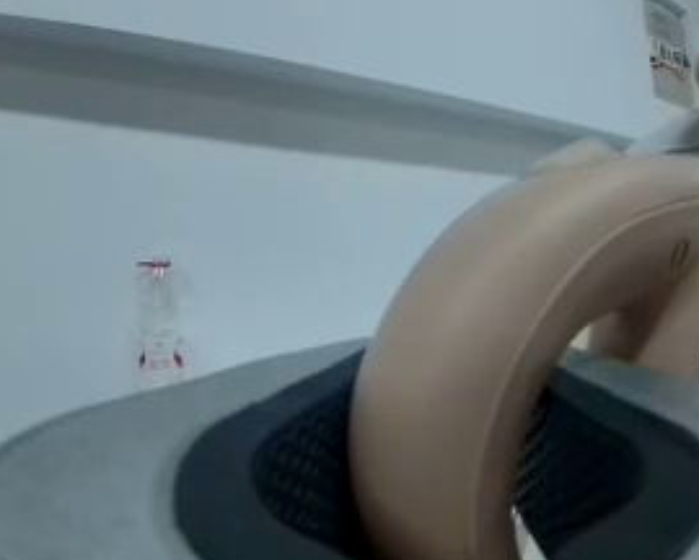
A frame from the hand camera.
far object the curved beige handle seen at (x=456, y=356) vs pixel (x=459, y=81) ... Pixel (x=459, y=81).
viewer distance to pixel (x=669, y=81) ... 0.969m.
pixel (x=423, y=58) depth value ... 0.719m.
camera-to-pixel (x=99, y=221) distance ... 0.766m.
